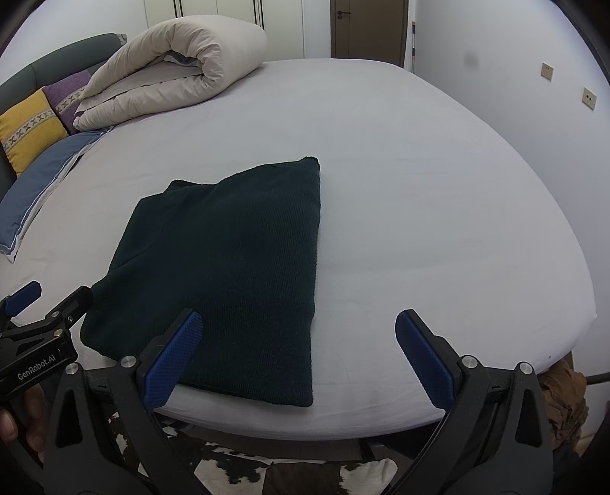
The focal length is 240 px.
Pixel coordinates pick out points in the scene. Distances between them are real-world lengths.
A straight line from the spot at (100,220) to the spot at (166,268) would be 10 inches long.
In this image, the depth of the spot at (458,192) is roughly 11 inches.
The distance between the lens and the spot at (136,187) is 13 inches.
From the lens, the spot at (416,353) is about 3 inches away.
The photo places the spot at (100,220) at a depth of 11 inches.
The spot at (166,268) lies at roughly 7 inches from the camera.
